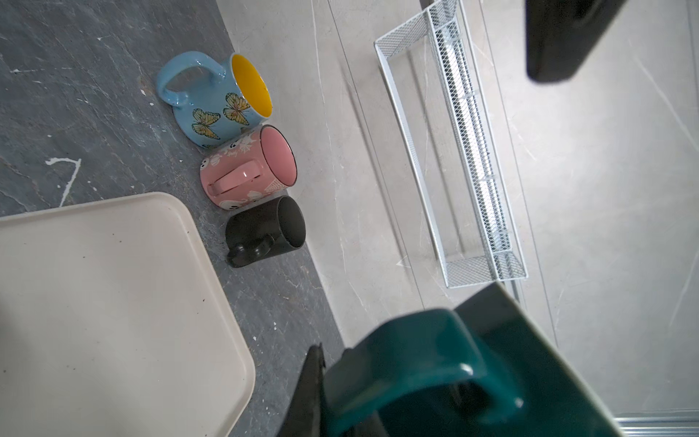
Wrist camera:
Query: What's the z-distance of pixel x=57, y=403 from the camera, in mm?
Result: Roughly 180 mm
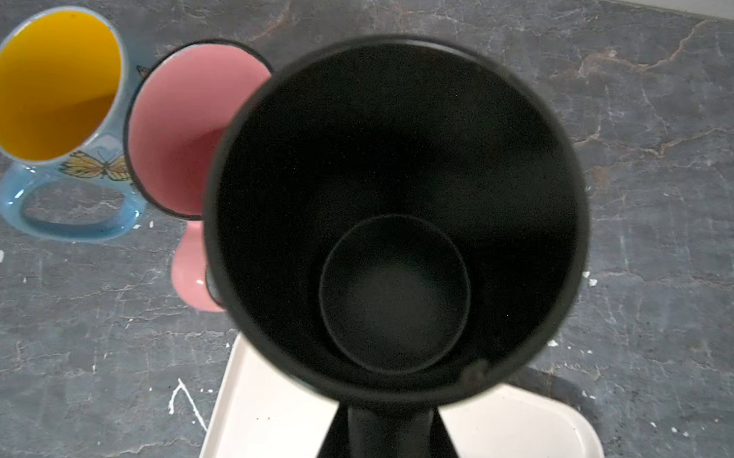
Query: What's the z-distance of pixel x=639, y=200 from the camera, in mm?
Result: Roughly 243 mm
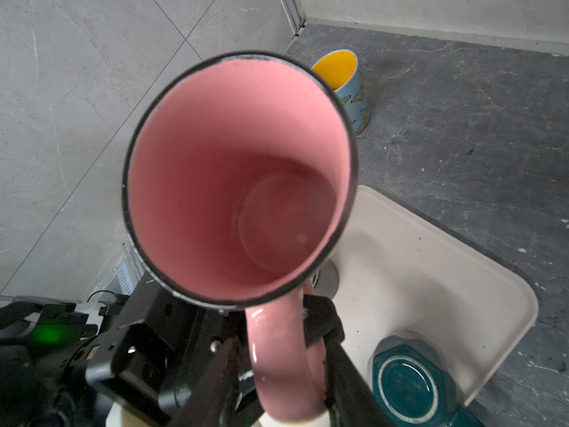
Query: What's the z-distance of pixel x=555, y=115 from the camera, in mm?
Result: Roughly 327 mm
